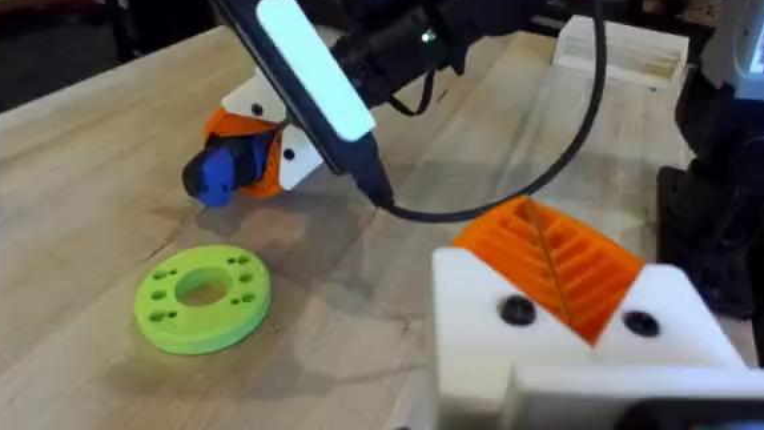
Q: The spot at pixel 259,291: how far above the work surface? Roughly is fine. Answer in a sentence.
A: Relative to the work surface, the height of the spot at pixel 259,291 is 20 millimetres.
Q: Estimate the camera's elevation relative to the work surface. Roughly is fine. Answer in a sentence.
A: The lens's height over the work surface is 285 millimetres.
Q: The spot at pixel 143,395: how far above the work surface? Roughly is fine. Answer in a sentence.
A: Measured up from the work surface, the spot at pixel 143,395 is at 0 millimetres.
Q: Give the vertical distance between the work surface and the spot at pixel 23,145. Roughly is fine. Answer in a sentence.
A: Relative to the work surface, the height of the spot at pixel 23,145 is 0 millimetres.
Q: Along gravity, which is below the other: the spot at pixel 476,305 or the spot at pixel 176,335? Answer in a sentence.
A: The one that's lower is the spot at pixel 176,335.
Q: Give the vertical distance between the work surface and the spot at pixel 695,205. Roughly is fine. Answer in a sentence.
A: Relative to the work surface, the height of the spot at pixel 695,205 is 42 millimetres.
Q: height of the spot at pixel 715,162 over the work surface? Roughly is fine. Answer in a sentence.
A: Relative to the work surface, the height of the spot at pixel 715,162 is 88 millimetres.
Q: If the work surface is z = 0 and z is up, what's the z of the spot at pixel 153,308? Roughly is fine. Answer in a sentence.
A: Measured up from the work surface, the spot at pixel 153,308 is at 20 millimetres.
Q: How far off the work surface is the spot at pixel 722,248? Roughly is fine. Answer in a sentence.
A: Relative to the work surface, the height of the spot at pixel 722,248 is 21 millimetres.
